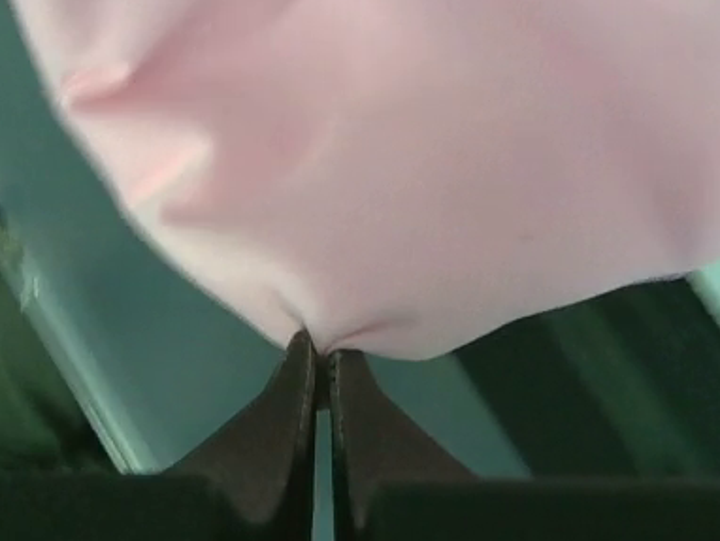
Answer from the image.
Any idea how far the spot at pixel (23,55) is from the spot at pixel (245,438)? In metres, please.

Estimated: 0.524 metres.

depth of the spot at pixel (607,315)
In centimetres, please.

The spot at pixel (607,315) sits about 29.0 centimetres away.

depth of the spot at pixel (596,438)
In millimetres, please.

Estimated at 316 millimetres.

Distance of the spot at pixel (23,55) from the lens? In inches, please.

I'd estimate 20.7 inches.

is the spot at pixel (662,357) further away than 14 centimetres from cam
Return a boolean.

True

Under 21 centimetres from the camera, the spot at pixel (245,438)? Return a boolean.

True

